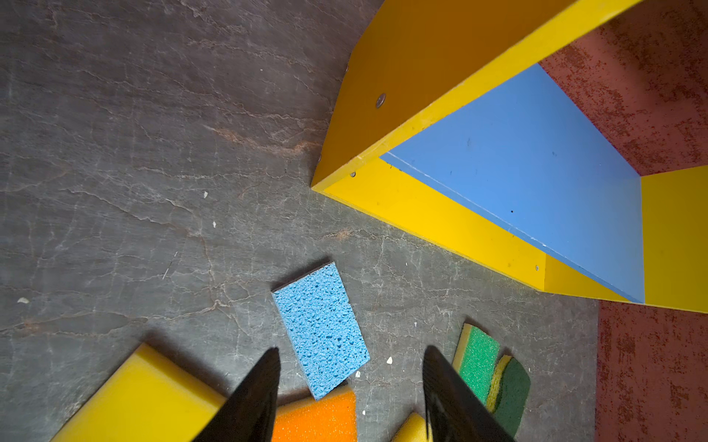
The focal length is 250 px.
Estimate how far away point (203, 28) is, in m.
0.265
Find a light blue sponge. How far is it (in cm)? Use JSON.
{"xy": [311, 301], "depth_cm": 27.8}
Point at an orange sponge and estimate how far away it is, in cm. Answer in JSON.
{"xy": [313, 421], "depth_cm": 25.9}
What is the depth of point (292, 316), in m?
0.266
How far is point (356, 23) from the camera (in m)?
0.361
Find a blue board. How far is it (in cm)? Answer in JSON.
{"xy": [517, 155], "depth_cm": 25.8}
